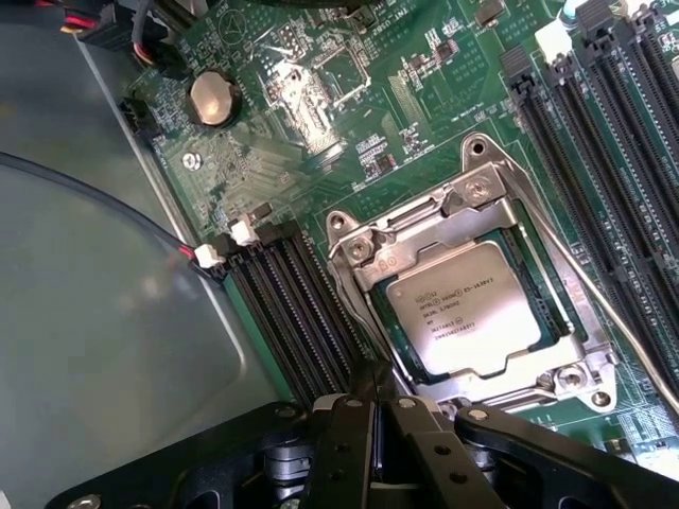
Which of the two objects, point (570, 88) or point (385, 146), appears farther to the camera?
point (385, 146)

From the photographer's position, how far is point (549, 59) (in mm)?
111

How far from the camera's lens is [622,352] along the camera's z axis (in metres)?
0.134

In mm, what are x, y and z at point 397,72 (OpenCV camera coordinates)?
(20, -63, 141)

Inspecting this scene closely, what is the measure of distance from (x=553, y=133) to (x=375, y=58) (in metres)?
0.063

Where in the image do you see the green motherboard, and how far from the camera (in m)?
(309, 86), 0.153 m

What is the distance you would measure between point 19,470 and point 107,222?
0.274 feet

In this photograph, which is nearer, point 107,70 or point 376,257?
point 376,257

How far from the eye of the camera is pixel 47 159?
0.142 m

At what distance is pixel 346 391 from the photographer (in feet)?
0.561

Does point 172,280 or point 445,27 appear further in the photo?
point 172,280

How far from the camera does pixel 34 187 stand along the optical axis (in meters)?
0.134

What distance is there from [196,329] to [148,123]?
0.292ft

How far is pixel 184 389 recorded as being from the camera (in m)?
0.152

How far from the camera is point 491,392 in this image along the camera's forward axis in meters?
0.147

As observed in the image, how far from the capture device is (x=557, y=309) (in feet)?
0.444

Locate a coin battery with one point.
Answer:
[213,98]

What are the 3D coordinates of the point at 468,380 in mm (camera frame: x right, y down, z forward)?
(46, 43, 148)

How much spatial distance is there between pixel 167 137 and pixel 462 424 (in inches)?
6.29

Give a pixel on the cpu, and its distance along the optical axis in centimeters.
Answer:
(474, 308), 14.1 centimeters

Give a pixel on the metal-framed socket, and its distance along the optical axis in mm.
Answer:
[472, 191], 135 mm
